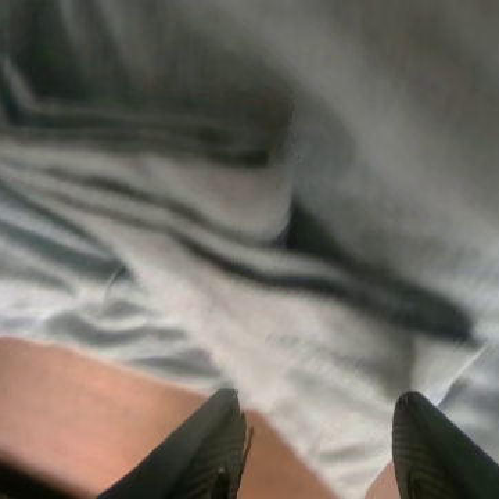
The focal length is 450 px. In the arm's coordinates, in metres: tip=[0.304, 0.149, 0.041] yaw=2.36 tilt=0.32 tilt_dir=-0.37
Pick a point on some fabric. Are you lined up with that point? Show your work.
Fabric: pixel (226, 191)
Spot straight below the gripper: (357, 302)
Gap right in the picture ≈ -0.036 m
Gap up in the picture ≈ 0.031 m
Picture right, in the arm's axes = (cos(yaw), sin(yaw)) = (cos(2.36), sin(2.36)) = (-0.710, 0.704)
Picture up, in the arm's axes = (-sin(yaw), cos(yaw)) = (-0.704, -0.710)
Move = gap right × picture right + gap up × picture up = -0.036 × (-0.710, 0.704) + 0.031 × (-0.704, -0.710) = (0.004, -0.047) m
Goal = tip + move = (0.304, 0.149) + (0.004, -0.047) = (0.308, 0.102) m
Distance to move = √(0.004² + (-0.047)²) = 0.047 m
Lined up (within 0.02 m)? 0.047 ≥ 0.02, so no
